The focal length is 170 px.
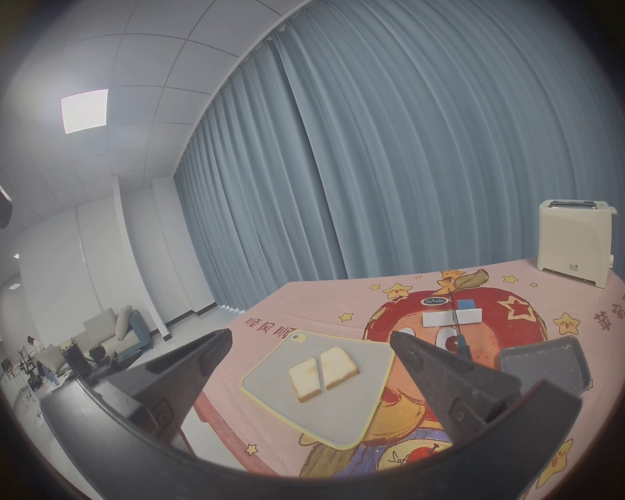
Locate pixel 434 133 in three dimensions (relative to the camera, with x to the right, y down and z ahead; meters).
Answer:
(0.607, -0.580, 0.624)

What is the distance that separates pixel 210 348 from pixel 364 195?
1022 millimetres

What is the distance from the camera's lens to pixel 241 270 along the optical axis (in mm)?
2013

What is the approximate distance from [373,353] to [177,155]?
3.39m

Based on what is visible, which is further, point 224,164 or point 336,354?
point 224,164

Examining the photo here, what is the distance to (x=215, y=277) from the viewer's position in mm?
2613

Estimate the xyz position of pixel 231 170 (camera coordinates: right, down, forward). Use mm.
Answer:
(-839, -827, 1547)

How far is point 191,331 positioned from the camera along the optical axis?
2210 millimetres

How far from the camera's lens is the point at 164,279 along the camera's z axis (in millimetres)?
2515

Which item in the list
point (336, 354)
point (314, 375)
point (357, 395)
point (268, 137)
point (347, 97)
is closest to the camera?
point (357, 395)

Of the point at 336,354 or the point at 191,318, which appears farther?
the point at 191,318

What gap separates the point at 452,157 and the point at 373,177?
460 millimetres

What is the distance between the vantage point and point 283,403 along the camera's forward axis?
0.21 m

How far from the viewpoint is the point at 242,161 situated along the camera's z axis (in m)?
1.43

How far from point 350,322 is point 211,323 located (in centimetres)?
281.1

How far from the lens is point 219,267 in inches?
93.65

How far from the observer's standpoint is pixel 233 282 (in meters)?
2.25

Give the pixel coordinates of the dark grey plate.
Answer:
(546, 365)
